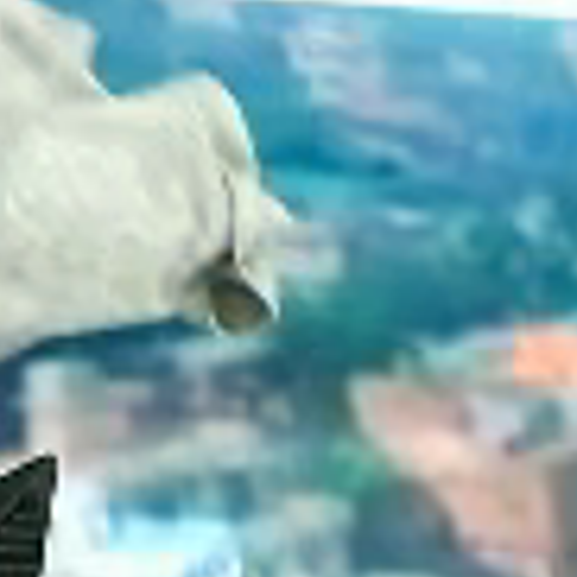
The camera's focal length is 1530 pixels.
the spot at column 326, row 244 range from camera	51.9 centimeters
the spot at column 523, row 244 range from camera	53.2 centimeters
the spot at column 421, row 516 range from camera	46.9 centimeters
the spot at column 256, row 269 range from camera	48.2 centimeters
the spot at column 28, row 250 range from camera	43.7 centimeters
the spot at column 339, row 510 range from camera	46.6 centimeters
